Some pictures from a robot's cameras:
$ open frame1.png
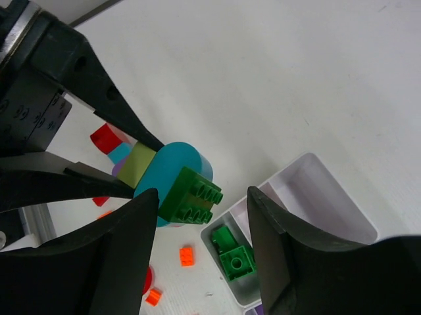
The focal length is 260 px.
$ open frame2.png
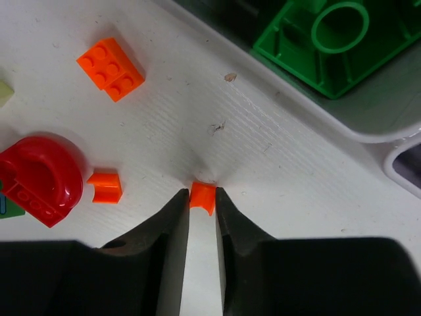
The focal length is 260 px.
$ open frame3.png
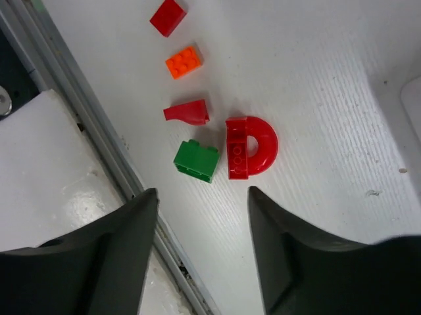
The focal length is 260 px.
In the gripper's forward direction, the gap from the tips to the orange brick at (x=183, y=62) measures 10.5 cm.
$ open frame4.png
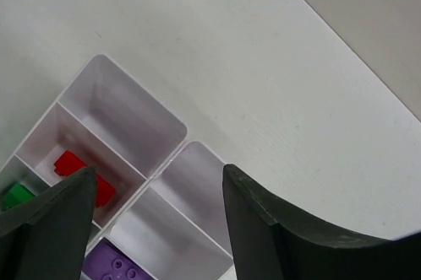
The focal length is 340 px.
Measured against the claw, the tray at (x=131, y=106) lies left.
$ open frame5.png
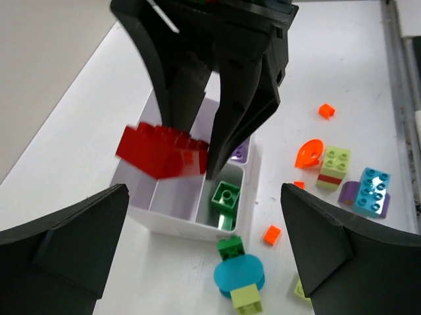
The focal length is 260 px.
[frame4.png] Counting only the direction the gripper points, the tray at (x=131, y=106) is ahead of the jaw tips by 12.5 cm.
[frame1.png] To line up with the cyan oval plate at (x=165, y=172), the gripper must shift left.
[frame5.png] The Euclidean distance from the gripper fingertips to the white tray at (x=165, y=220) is 18.4 cm.
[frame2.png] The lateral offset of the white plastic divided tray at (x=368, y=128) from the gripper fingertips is 4.2 cm to the right.
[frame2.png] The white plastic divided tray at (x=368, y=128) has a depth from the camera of 6.2 cm.
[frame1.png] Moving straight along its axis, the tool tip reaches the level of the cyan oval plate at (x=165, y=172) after 3.0 cm.
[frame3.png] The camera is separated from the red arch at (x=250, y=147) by 21.6 cm.
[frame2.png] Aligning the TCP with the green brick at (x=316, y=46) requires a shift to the right.
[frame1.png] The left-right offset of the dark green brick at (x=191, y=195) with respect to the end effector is 0.7 cm to the left.
